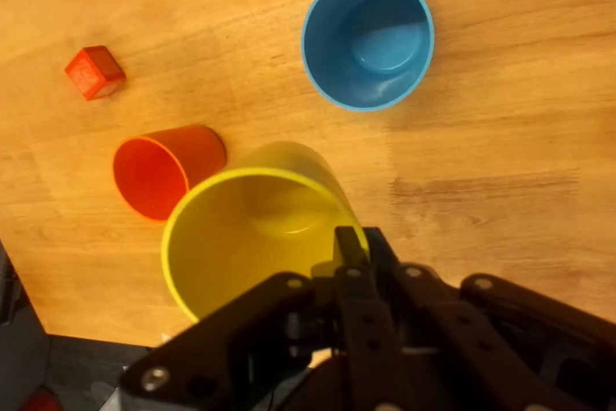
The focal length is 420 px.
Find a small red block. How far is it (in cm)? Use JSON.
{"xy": [95, 73], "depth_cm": 39.4}
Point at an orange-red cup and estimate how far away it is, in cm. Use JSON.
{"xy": [167, 171], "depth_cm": 41.5}
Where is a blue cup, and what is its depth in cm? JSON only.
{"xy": [368, 33], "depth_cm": 31.5}
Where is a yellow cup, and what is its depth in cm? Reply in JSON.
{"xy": [251, 224], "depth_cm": 23.2}
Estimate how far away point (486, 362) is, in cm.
8.2
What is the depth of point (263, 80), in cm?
36.5
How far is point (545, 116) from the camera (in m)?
0.30
